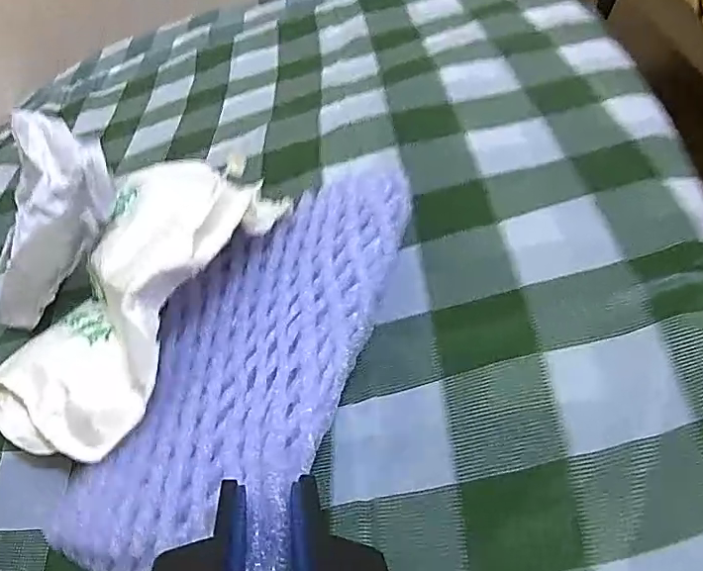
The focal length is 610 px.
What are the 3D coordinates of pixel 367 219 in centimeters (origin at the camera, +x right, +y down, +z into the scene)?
(0.6, -2.2, 20.5)

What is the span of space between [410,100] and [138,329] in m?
0.162

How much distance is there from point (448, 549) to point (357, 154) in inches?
6.51

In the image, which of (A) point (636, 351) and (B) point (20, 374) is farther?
(B) point (20, 374)

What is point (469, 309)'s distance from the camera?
0.173 m

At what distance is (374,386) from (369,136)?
129 millimetres

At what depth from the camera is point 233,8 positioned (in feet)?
1.413

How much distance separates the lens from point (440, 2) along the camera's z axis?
1.140 feet

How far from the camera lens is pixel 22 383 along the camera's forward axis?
0.179m

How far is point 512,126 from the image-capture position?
23.1 cm

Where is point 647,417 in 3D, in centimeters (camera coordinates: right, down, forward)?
(7.2, 2.9, 13.1)

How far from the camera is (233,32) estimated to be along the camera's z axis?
40.7cm

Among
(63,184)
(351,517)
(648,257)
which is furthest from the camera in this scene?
(63,184)

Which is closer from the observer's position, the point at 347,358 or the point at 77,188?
the point at 347,358

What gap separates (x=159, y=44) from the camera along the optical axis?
438mm

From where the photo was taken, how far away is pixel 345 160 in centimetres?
24.5

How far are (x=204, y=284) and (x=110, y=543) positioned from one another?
93 mm

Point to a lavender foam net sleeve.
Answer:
(238,377)
